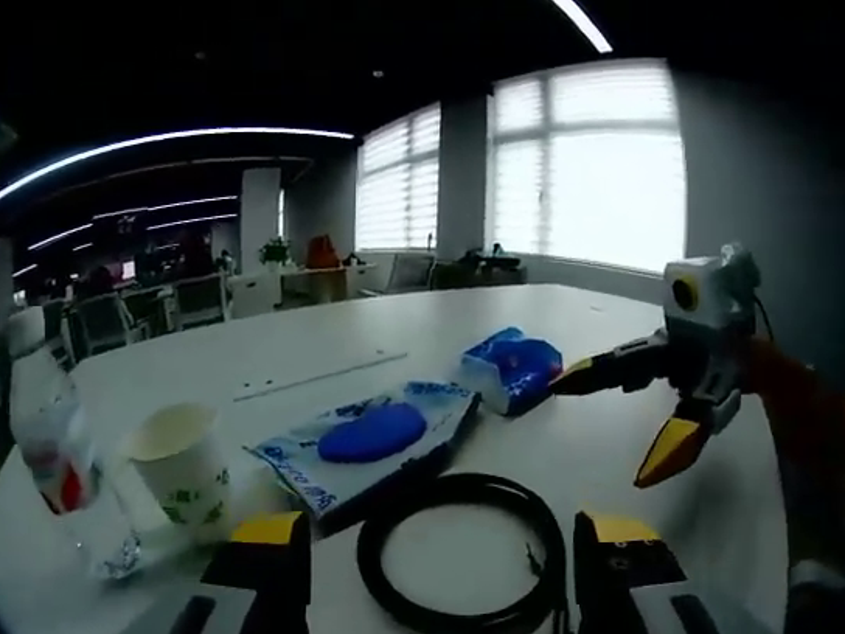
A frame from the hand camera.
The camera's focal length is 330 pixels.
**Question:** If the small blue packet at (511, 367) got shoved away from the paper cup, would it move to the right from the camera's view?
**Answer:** yes

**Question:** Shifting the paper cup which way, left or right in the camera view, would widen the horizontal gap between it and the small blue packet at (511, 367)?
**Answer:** left

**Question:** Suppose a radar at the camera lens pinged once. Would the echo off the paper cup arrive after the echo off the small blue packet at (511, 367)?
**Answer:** no

